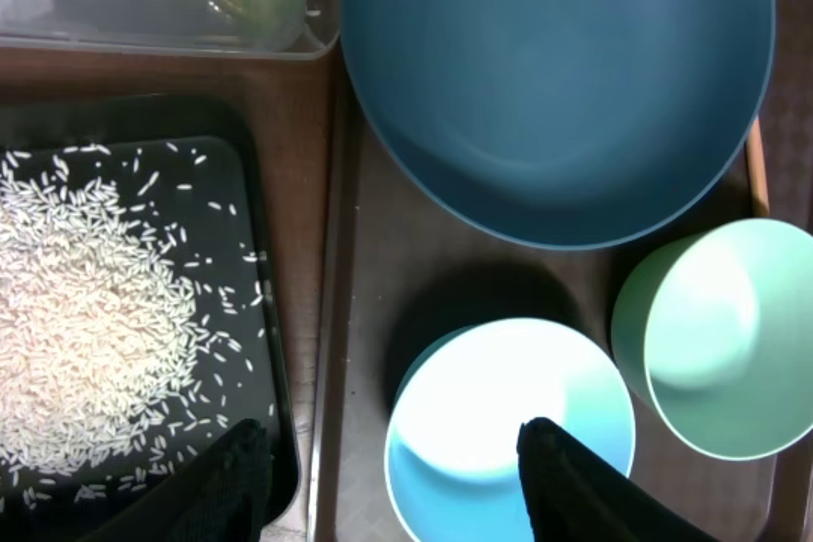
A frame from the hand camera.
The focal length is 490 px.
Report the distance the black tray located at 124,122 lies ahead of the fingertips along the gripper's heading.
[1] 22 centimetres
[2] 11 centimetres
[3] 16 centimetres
3
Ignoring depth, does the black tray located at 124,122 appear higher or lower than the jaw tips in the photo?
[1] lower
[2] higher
2
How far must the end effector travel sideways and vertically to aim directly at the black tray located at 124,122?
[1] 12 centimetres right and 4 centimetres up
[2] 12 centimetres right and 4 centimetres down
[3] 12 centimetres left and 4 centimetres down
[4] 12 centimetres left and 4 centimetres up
4
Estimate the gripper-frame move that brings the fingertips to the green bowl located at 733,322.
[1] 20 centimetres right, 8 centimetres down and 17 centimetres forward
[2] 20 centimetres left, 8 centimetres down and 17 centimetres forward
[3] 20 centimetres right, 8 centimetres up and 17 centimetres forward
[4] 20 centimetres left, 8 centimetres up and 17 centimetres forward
1
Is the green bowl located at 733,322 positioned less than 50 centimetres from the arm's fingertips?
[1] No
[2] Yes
2
